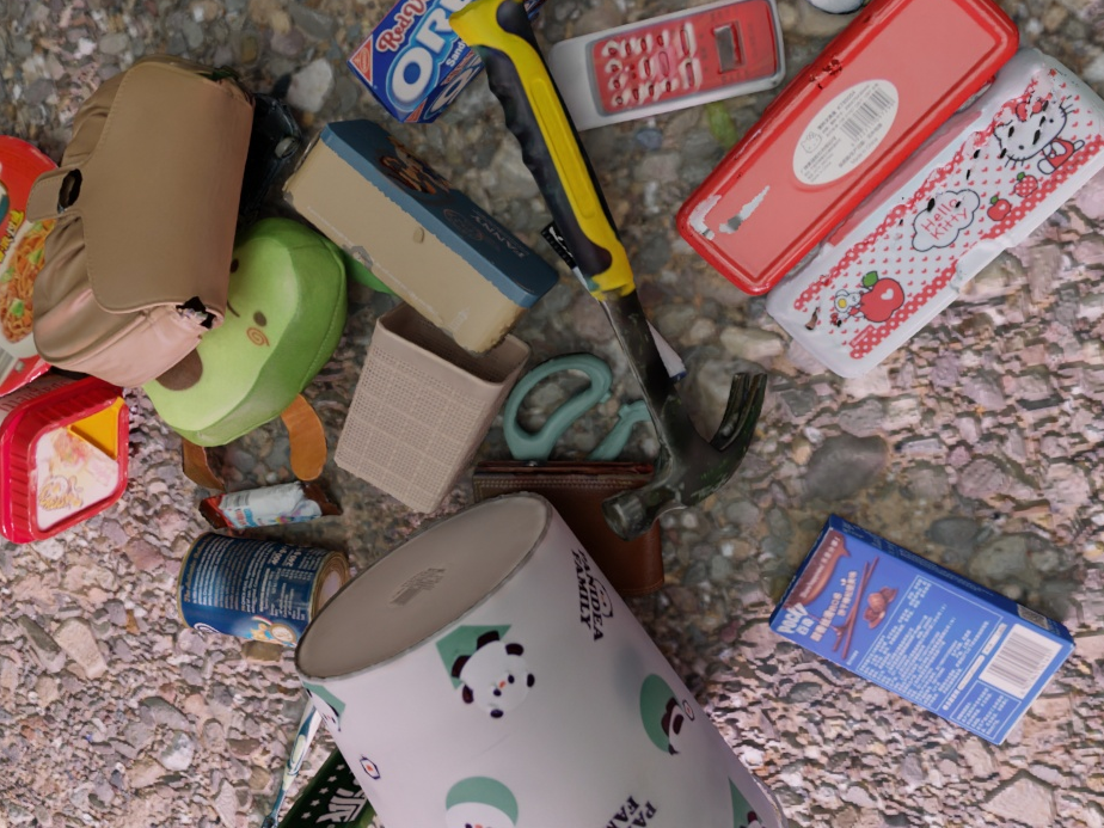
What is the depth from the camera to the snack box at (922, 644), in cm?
69.5
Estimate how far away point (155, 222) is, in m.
0.63
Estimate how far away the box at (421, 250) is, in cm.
69.4
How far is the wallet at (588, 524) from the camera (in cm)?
73.6
